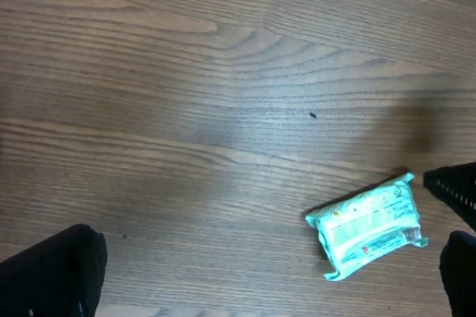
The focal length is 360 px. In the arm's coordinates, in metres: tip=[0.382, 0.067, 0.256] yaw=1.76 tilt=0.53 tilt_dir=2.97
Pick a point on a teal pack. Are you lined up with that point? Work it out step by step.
Teal pack: pixel (368, 225)
Going straight down, the gripper lands at: (216, 164)
Gap right in the image ≈ 0.154 m
Gap up in the image ≈ -0.063 m
Image right, in the arm's axes = (cos(yaw), sin(yaw)) = (cos(1.76), sin(1.76)) = (-0.188, 0.982)
Image up, in the arm's axes = (-sin(yaw), cos(yaw)) = (-0.982, -0.188)
Move = gap right · image right + gap up · image up = 0.154 · (-0.188, 0.982) + (-0.063) · (-0.982, -0.188) = (0.033, 0.163) m
Goal = tip + move = (0.382, 0.067) + (0.033, 0.163) = (0.415, 0.230) m
Length of the move = √(0.033² + 0.163²) = 0.166 m
Lined up (within 0.02 m)? 0.166 ≥ 0.02, so no
